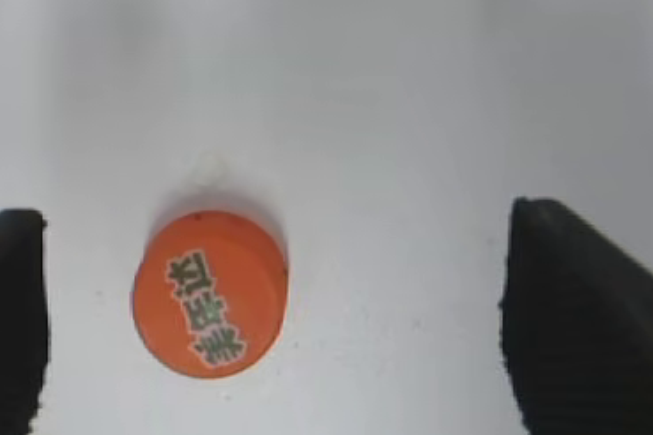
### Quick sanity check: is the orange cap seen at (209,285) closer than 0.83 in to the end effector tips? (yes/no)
no

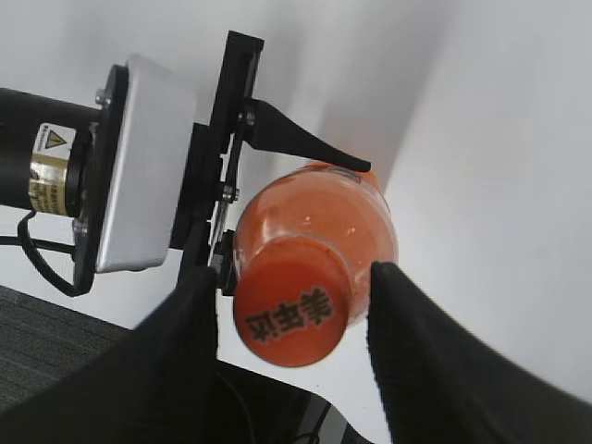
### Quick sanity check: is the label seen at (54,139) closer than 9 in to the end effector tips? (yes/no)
yes

